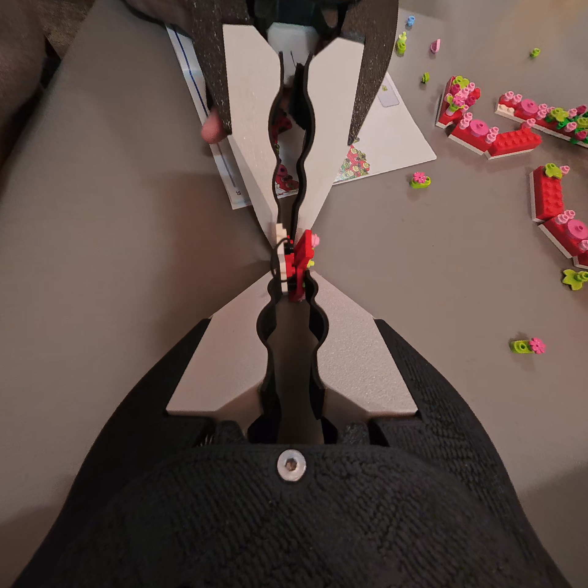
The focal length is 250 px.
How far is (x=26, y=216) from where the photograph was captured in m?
0.147

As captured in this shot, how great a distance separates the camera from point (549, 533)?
13.2cm

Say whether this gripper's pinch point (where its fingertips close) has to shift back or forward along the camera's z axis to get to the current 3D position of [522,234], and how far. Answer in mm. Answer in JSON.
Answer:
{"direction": "forward", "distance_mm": 37}

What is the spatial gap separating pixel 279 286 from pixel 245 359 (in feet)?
0.190

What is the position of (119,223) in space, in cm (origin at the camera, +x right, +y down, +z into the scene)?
(-10.8, -4.4, 15.3)

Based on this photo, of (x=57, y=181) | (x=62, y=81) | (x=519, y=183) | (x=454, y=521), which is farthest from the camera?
(x=519, y=183)

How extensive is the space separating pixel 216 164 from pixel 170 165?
0.099ft

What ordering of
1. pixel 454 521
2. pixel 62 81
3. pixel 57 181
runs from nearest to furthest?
1. pixel 454 521
2. pixel 57 181
3. pixel 62 81

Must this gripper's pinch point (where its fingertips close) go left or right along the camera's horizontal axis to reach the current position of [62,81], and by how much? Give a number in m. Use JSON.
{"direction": "left", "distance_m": 0.167}

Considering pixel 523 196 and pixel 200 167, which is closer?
pixel 200 167

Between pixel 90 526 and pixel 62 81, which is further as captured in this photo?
pixel 62 81

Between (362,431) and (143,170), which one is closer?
(362,431)

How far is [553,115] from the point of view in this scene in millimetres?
216

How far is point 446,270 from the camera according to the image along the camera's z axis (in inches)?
6.80

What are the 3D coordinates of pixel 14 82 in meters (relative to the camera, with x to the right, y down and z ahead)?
(-0.165, -0.125, 0.146)

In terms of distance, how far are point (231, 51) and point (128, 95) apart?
0.411 feet

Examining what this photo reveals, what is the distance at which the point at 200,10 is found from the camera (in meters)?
0.104

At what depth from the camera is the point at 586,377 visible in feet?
0.530

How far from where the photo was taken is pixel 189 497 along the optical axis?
0.046 m

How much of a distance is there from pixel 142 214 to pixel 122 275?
0.136 ft

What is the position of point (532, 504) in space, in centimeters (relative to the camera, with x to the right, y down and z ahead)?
(13.1, 11.5, 13.5)

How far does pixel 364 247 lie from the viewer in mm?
170

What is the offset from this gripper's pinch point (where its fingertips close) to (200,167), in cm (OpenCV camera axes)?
(-6.5, -7.5, 1.9)

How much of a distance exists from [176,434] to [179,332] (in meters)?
0.089

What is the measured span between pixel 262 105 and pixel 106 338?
0.144m

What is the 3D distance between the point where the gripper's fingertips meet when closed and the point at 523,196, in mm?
205

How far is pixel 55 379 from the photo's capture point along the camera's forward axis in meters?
0.125
